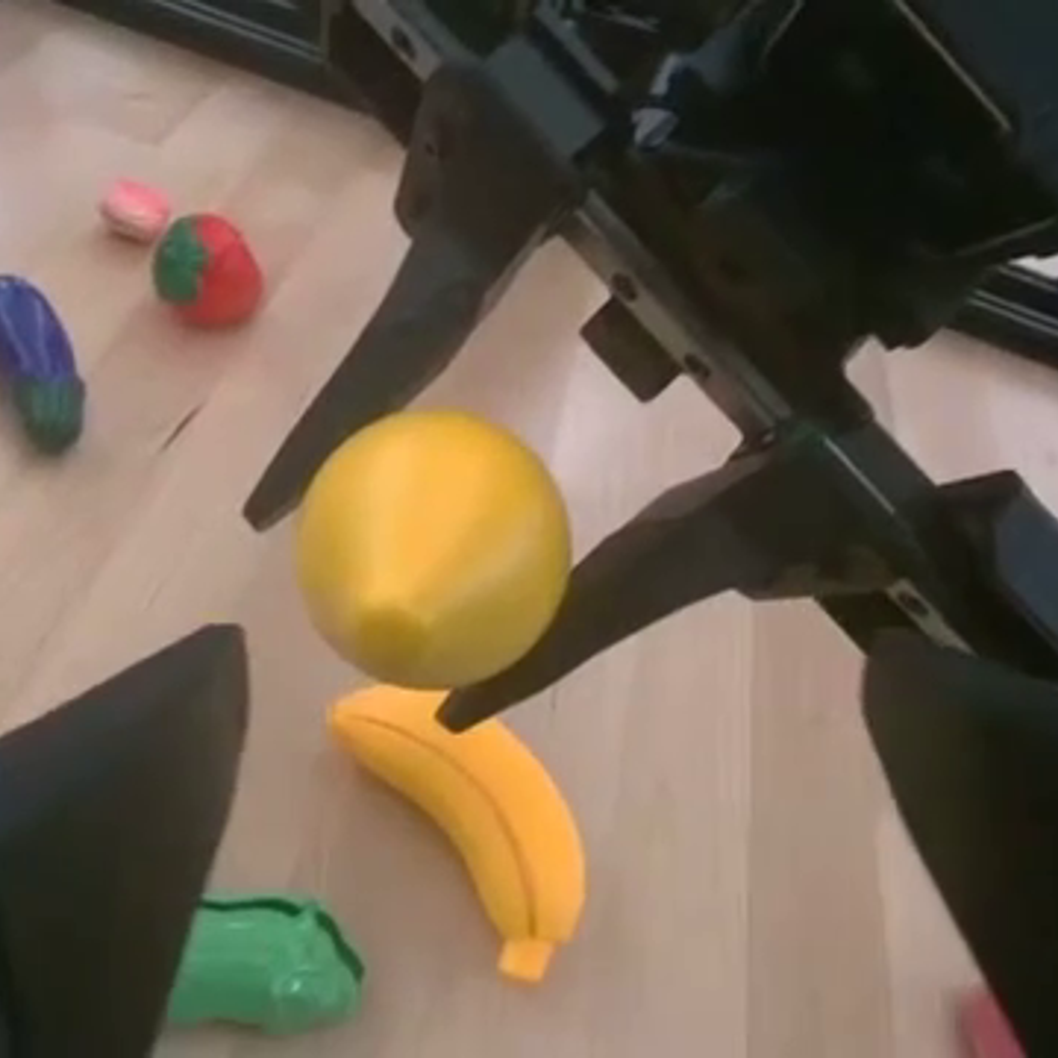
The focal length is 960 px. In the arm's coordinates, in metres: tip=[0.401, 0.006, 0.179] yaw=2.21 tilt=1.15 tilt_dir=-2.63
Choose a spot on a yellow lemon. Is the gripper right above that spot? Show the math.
Yellow lemon: pixel (427, 551)
Going straight down, the gripper lands: below the image
Offset right in the image ≈ -0.011 m
Offset up in the image ≈ 0.029 m
Image right, in the arm's axes = (cos(yaw), sin(yaw)) = (cos(2.21), sin(2.21)) = (-0.597, 0.803)
Image up, in the arm's axes = (-sin(yaw), cos(yaw)) = (-0.803, -0.597)
Move = offset right × image right + offset up × image up = -0.011 × (-0.597, 0.803) + 0.029 × (-0.803, -0.597) = (-0.017, -0.026) m
Goal = tip + move = (0.401, 0.006) + (-0.017, -0.026) = (0.384, -0.020) m
Length of the move = √((-0.017)² + (-0.026)²) = 0.031 m
Lined up (within 0.02 m)? 0.031 ≥ 0.02, so no
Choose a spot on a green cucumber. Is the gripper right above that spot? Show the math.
Green cucumber: pixel (245, 956)
Going straight down, the gripper lands: below the image
Offset right in the image ≈ -0.017 m
Offset up in the image ≈ 0.024 m
Image right, in the arm's axes = (cos(yaw), sin(yaw)) = (cos(2.21), sin(2.21)) = (-0.597, 0.803)
Image up, in the arm's axes = (-sin(yaw), cos(yaw)) = (-0.803, -0.597)
Move = offset right × image right + offset up × image up = -0.017 × (-0.597, 0.803) + 0.024 × (-0.803, -0.597) = (-0.009, -0.028) m
Goal = tip + move = (0.401, 0.006) + (-0.009, -0.028) = (0.392, -0.022) m
Length of the move = √((-0.009)² + (-0.028)²) = 0.029 m
Lined up (within 0.02 m)? 0.029 ≥ 0.02, so no
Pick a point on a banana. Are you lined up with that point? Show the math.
Banana: pixel (465, 809)
Going straight down, the gripper lands: below the image
Offset right in the image ≈ 0.040 m
Offset up in the image ≈ 0.070 m
Image right, in the arm's axes = (cos(yaw), sin(yaw)) = (cos(2.21), sin(2.21)) = (-0.597, 0.803)
Image up, in the arm's axes = (-sin(yaw), cos(yaw)) = (-0.803, -0.597)
Move = offset right × image right + offset up × image up = 0.040 × (-0.597, 0.803) + 0.070 × (-0.803, -0.597) = (-0.080, -0.010) m
Goal = tip + move = (0.401, 0.006) + (-0.080, -0.010) = (0.321, -0.004) m
Length of the move = √((-0.080)² + (-0.010)²) = 0.081 m
Lined up (within 0.02 m)? 0.081 ≥ 0.02, so no
